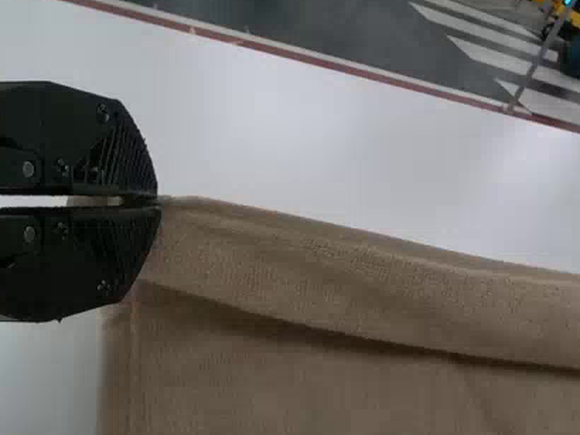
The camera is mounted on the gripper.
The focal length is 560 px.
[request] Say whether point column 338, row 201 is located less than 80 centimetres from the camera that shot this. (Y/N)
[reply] Y
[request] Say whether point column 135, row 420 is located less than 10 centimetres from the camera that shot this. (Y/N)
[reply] N
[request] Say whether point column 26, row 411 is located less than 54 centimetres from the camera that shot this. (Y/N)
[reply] Y
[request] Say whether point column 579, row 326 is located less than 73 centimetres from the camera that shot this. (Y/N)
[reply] Y
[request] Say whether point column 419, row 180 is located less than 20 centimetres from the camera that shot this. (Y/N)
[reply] N
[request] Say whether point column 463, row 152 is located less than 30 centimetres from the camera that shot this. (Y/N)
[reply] N
